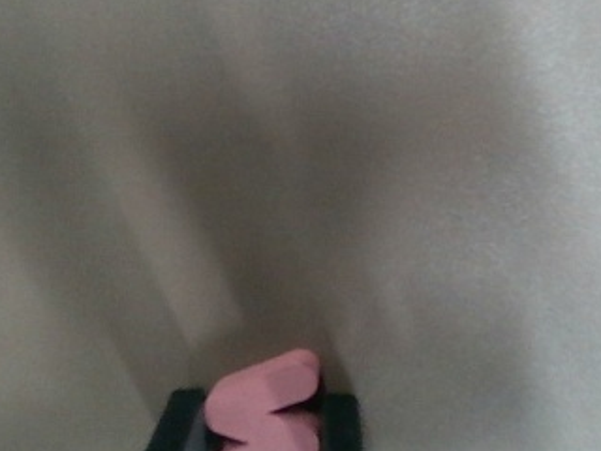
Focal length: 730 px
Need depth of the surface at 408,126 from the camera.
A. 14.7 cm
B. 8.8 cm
A

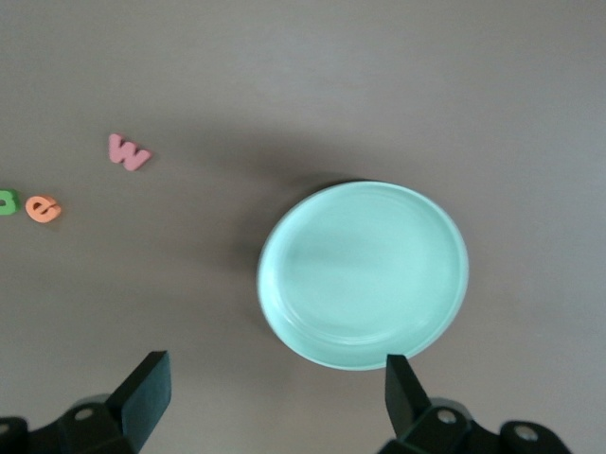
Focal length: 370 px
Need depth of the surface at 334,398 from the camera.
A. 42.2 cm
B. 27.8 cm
A

